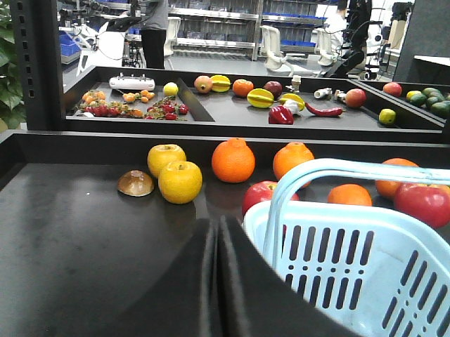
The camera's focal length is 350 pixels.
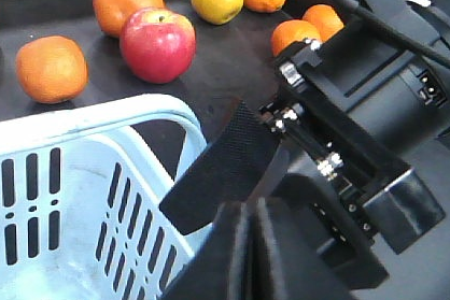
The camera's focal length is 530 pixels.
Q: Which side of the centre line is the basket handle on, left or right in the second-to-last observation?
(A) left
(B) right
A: (B)
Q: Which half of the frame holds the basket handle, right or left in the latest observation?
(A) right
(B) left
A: (B)
